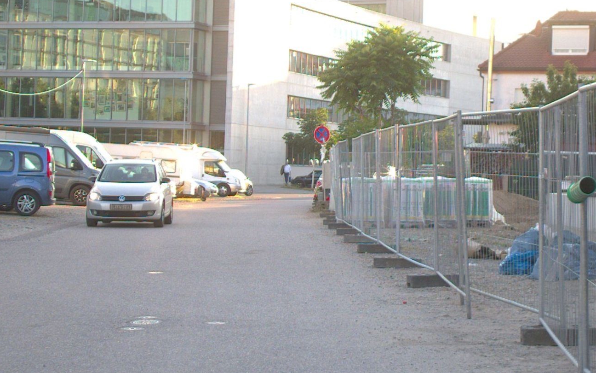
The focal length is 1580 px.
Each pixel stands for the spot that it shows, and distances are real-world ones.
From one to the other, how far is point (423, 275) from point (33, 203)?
20.3 m

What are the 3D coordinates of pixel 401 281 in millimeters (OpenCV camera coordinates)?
(1303, 1182, 19849)

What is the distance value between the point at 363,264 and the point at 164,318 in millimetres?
8304

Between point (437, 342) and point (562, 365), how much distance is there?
1.65m

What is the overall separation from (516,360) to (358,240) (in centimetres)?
1682

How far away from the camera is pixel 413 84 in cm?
5357

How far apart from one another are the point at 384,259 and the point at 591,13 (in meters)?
53.3

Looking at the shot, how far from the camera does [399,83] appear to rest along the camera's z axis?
53648 millimetres

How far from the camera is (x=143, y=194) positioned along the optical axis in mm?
35838

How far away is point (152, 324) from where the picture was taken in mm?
14521

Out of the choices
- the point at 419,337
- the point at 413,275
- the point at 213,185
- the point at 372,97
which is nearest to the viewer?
the point at 419,337

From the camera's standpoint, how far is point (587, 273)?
10.6m

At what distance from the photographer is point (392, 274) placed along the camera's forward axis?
20.9 metres

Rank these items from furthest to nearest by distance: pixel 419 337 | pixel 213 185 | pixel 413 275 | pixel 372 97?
1. pixel 213 185
2. pixel 372 97
3. pixel 413 275
4. pixel 419 337

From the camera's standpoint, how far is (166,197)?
36080 mm

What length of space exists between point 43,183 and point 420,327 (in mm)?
26126

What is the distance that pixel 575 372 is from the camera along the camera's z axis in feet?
37.9

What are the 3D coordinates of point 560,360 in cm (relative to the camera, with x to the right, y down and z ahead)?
(202, 133, 1218)

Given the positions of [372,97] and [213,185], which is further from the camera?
[213,185]

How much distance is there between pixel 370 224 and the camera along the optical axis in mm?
31123

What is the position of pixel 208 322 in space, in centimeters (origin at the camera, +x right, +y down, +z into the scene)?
(-83, 125, 1459)

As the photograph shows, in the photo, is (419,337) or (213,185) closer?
(419,337)

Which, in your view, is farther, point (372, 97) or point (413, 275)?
point (372, 97)
